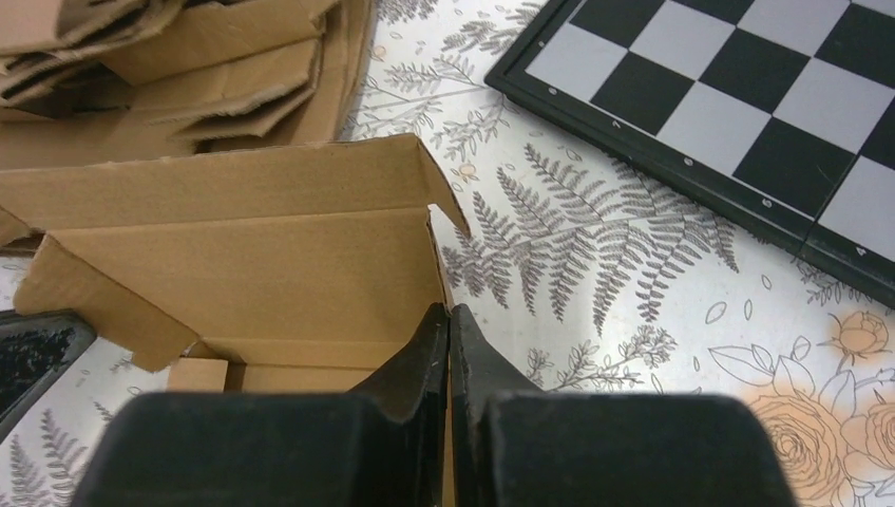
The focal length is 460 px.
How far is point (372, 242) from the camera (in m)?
0.130
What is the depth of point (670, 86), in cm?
21.1
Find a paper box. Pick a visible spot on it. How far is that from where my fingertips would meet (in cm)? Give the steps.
Where the fingertips would meet: pixel (449, 315), depth ≈ 14.9 cm
Paper box: pixel (252, 256), depth ≈ 14.0 cm
Forward = object depth - fingertip depth = 14.0 - 14.9 = -0.9 cm
Right of the fingertips ≈ -6.0 cm
Down from the fingertips ≈ -1.9 cm
Total distance = √(forward² + right² + down²) = √((-0.9)² + (-6.0)² + (-1.9)²) = 6.4 cm
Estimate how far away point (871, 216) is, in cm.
18.0
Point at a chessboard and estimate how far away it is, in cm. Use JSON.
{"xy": [731, 92], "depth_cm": 20.6}
